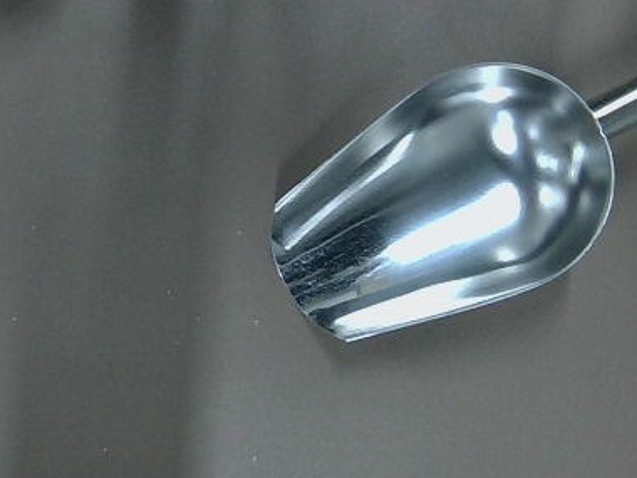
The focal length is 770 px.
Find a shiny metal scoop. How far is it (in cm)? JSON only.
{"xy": [441, 198], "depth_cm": 34.2}
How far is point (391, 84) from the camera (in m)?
0.366
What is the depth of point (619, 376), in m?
0.355
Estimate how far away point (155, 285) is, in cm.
36.7
